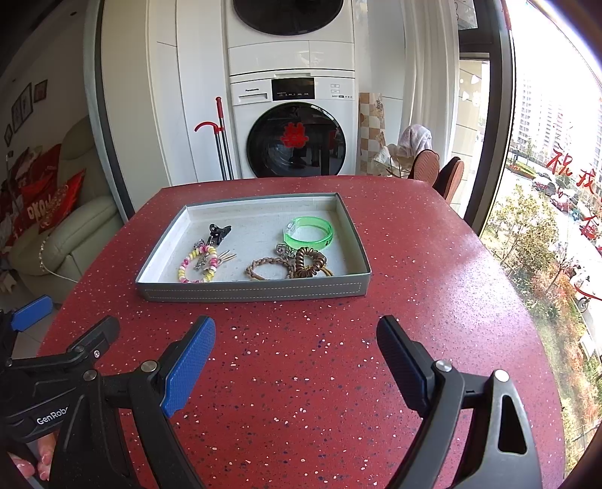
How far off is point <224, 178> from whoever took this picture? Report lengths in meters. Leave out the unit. 0.958
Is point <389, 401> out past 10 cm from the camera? Yes
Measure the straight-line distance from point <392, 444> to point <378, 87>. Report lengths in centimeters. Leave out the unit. 142.5
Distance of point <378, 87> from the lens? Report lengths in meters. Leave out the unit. 0.961
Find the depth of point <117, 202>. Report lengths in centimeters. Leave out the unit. 89.6
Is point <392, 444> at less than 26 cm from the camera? Yes
